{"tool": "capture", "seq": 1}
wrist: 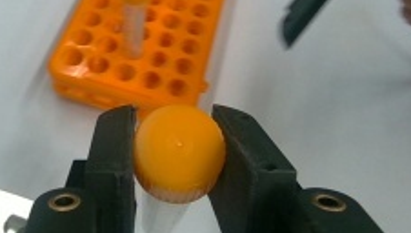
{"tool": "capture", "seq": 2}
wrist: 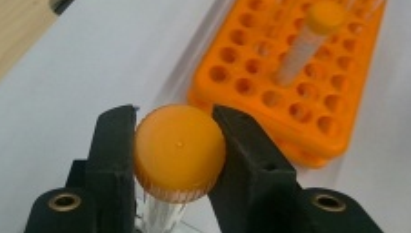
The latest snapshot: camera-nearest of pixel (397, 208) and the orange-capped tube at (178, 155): The orange-capped tube at (178, 155).
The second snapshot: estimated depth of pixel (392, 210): 0.348 m.
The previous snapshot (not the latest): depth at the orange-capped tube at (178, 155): 0.084 m.
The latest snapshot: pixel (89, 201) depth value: 0.068 m.
